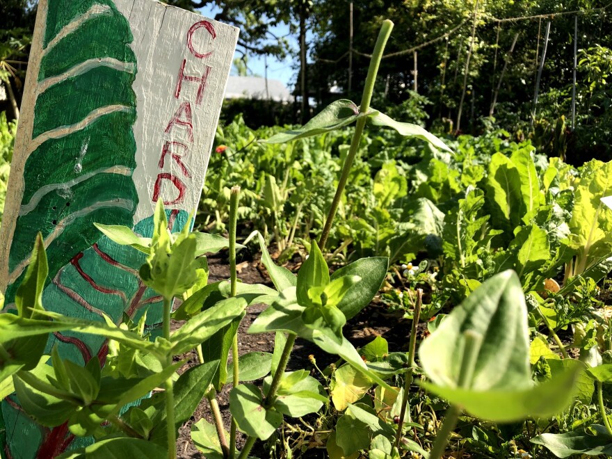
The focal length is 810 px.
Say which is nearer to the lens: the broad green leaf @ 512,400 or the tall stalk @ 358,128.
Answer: broad green leaf
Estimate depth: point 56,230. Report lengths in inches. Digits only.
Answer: 35.3
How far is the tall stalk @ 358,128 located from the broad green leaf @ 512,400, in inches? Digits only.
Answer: 11.4
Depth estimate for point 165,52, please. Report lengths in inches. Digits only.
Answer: 35.3
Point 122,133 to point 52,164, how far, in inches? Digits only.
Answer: 3.3
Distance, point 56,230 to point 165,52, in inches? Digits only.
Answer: 9.1
